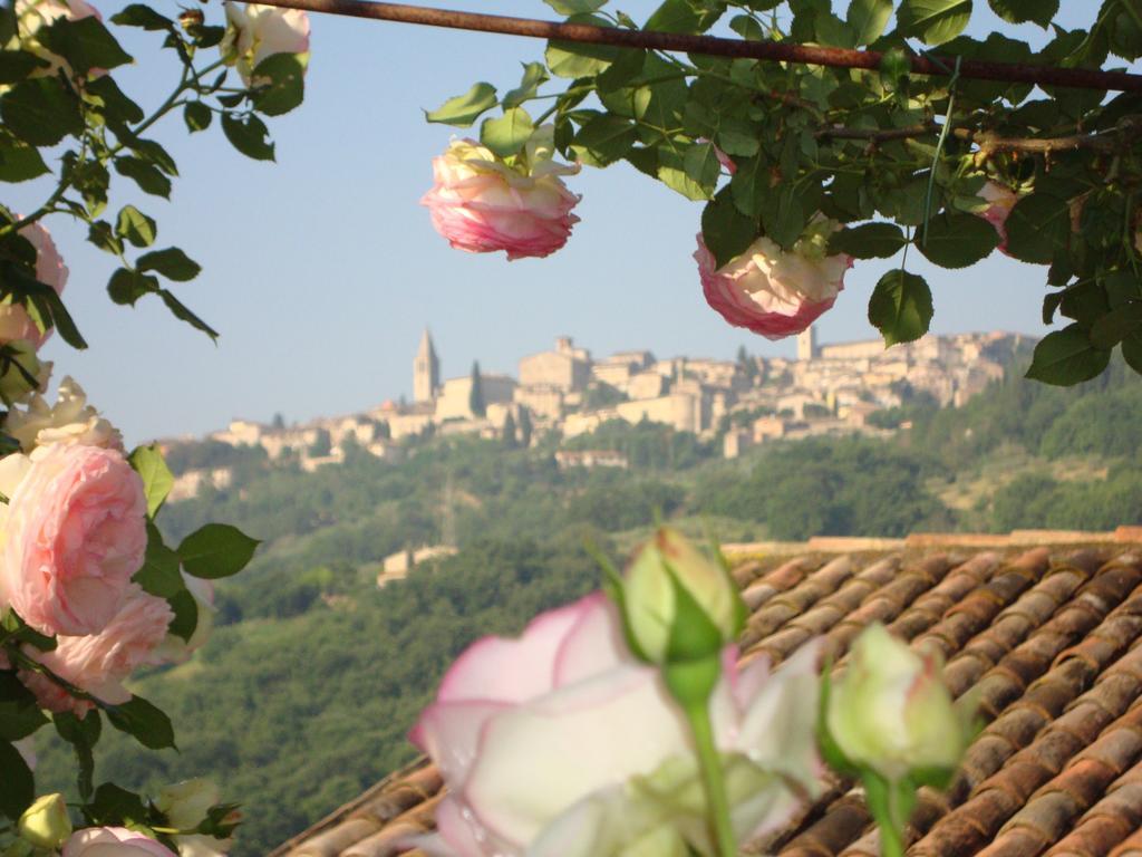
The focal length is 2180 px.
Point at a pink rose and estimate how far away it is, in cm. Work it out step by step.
Pixel: (501, 201)
Opposite edges: (433, 188), (578, 219)
Size in the image = sqrt((578 - 433)**2 + (219 - 188)**2) = 148 px
True size ~ 8.5 cm
Depth = focal length * true size / size in the image = 2180 * 8.5 / 148 = 125.2 cm
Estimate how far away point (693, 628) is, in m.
0.626
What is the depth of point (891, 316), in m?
1.284
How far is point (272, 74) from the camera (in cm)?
140.0
